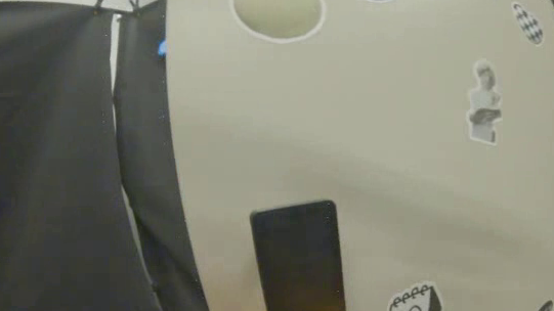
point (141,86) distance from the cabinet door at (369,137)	128 centimetres.
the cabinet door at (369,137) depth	14 centimetres.
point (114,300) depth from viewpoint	102 centimetres.
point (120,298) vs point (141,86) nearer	Point (120,298).
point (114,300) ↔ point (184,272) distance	30 centimetres.
